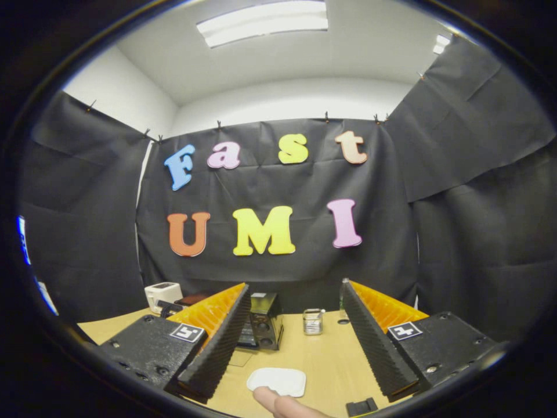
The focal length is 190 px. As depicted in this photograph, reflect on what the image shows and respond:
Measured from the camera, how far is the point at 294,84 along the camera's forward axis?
172.8cm

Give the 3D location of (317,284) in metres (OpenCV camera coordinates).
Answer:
(0.208, 0.474, 0.950)

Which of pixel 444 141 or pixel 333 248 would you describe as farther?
pixel 333 248

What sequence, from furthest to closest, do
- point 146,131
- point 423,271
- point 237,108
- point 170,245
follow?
point 237,108 → point 146,131 → point 170,245 → point 423,271

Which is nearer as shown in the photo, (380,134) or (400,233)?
(400,233)

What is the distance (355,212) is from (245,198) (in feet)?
2.17

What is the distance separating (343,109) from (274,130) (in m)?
0.72

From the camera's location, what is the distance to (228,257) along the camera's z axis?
1032mm

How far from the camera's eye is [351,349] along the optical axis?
0.40 metres

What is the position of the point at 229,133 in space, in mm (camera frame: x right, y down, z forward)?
(-392, -662, 1322)

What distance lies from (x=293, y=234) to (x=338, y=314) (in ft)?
1.83

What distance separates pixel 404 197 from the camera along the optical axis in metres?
0.95

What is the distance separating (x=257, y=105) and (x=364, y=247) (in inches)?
68.12

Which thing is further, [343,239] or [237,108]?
[237,108]

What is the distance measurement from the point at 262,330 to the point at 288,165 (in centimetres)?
104.8

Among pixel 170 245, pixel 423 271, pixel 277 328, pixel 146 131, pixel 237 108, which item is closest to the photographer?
pixel 277 328

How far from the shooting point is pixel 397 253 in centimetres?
87.2

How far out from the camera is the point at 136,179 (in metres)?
1.14

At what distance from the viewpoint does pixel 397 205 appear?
3.116 feet

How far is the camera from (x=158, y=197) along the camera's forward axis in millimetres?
1164

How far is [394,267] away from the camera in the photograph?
2.805ft

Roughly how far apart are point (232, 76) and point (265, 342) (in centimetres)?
285.0

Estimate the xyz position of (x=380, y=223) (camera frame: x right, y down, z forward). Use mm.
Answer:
(585, 95, 965)
